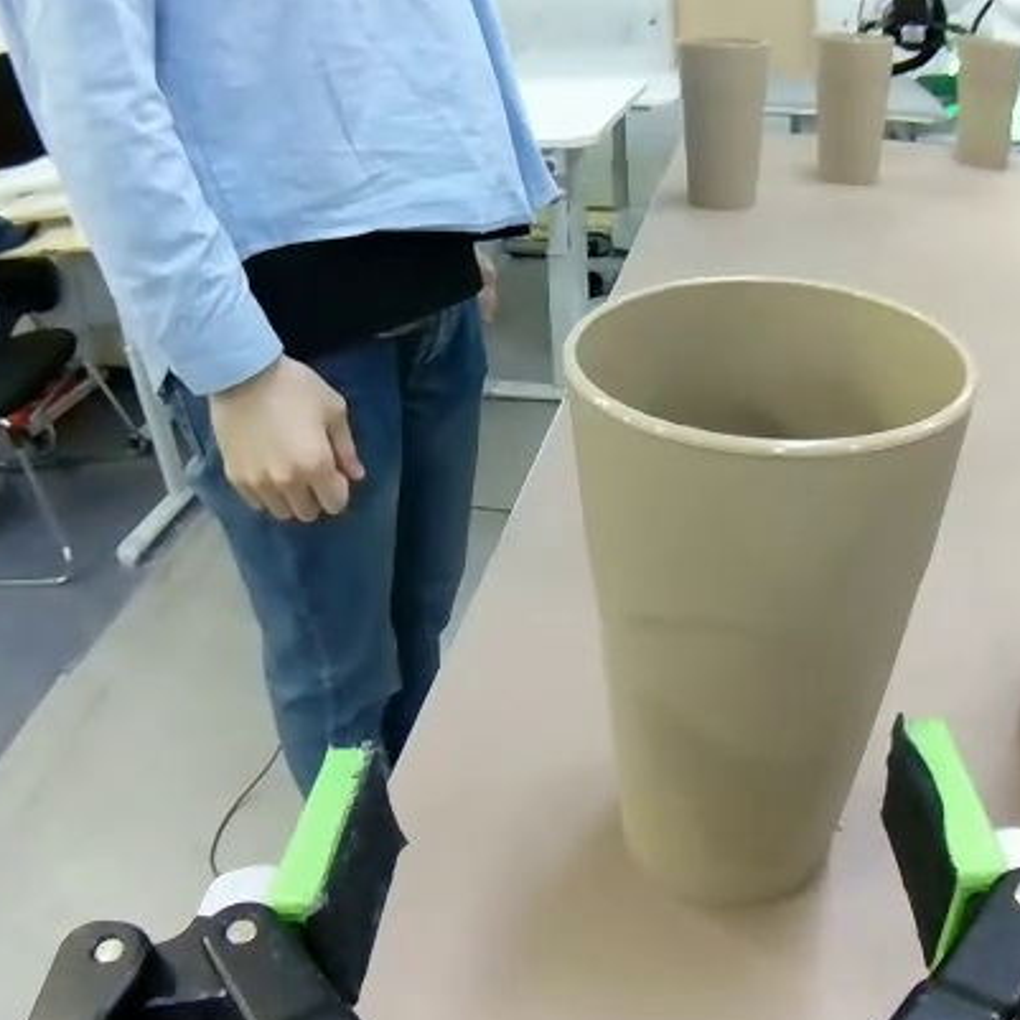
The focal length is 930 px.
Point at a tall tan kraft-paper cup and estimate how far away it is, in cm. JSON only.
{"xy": [792, 560], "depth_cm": 16.7}
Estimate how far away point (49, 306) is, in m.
2.328
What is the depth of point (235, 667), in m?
1.612
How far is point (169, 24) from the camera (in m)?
0.520
